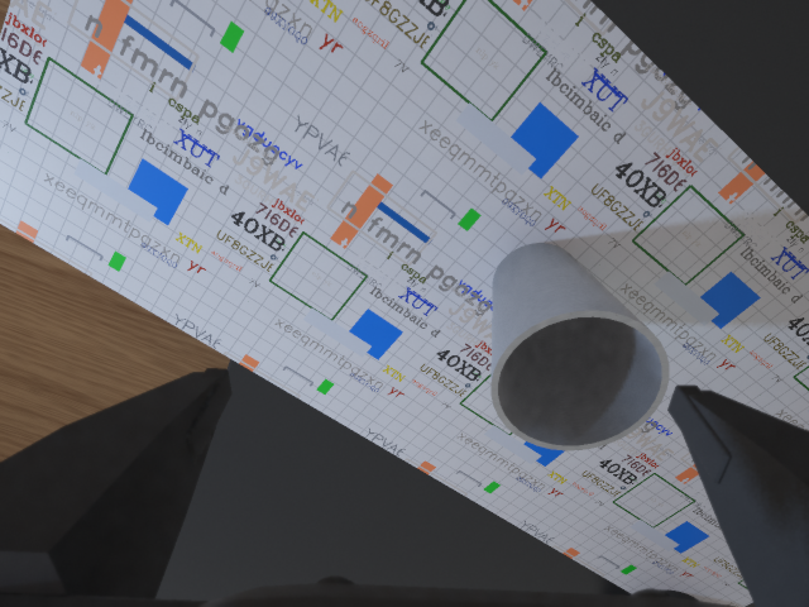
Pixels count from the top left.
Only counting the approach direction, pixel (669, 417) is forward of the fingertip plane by 6.9 inches.
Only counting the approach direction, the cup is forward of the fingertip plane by 5.3 inches.
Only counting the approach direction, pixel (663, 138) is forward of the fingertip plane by 7.0 inches.
